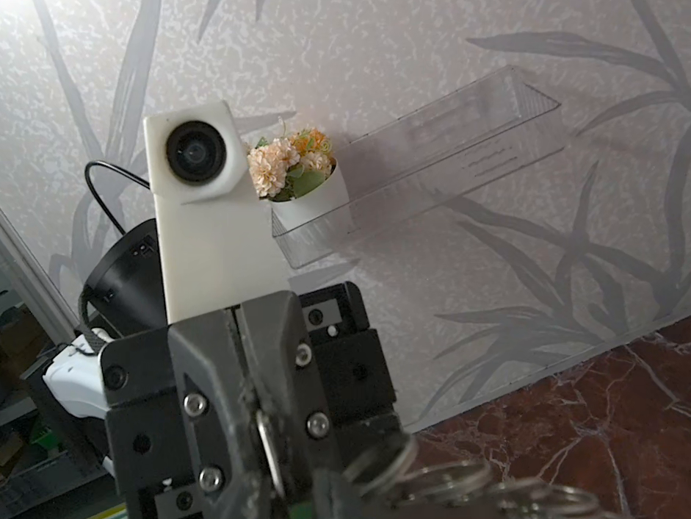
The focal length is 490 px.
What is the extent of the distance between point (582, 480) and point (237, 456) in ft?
2.067

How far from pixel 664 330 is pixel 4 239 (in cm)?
92.9

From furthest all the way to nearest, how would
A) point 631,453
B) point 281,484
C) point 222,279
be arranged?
point 631,453, point 222,279, point 281,484

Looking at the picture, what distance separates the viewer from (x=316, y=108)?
64.8cm

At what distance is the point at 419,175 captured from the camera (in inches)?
23.78

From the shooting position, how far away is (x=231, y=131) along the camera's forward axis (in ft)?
0.559

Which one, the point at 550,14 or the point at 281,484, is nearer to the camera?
the point at 281,484

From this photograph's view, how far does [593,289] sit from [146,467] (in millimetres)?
762

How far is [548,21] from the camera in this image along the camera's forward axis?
0.634 meters

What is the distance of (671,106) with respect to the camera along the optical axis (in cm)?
69.4

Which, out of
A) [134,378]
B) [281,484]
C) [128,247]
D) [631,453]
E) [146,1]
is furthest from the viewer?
[631,453]

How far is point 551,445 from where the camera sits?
67.9cm

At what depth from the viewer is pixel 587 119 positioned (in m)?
0.690

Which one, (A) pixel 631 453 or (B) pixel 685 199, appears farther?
(B) pixel 685 199

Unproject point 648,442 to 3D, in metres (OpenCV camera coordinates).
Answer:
(0.339, 0.190, 0.631)

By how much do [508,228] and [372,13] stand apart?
1.130 feet

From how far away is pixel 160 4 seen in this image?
573 millimetres

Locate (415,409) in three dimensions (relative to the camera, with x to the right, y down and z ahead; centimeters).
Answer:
(10.9, 22.6, 86.1)

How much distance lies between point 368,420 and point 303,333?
0.042 metres

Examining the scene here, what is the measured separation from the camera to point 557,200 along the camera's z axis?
734 mm

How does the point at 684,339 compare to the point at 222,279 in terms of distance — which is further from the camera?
the point at 684,339

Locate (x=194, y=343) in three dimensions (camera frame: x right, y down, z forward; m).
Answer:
(-0.046, 0.023, 0.147)

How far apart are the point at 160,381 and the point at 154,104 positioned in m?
0.544
